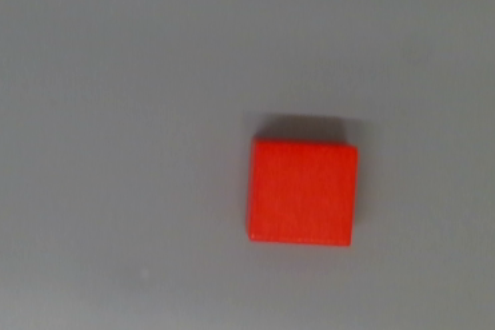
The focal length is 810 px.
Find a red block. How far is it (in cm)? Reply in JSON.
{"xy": [302, 181], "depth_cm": 35.1}
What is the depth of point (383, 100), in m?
0.37
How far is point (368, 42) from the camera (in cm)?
36.8
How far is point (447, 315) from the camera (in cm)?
37.6
